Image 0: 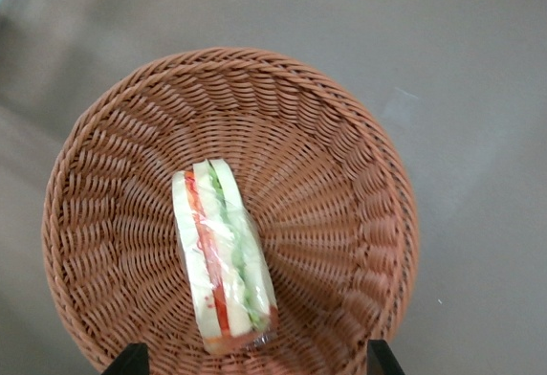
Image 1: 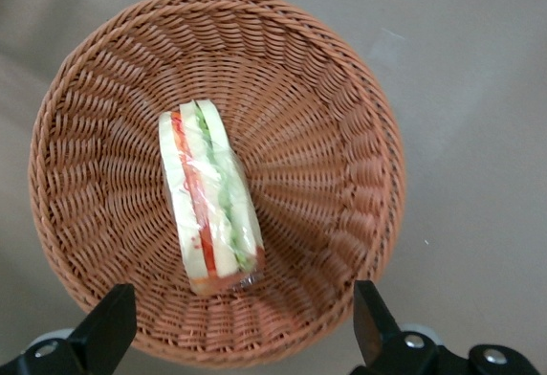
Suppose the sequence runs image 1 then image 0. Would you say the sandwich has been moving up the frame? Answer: no
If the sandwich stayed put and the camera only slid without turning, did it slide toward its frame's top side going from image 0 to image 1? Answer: no
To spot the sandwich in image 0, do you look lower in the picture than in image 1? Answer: yes
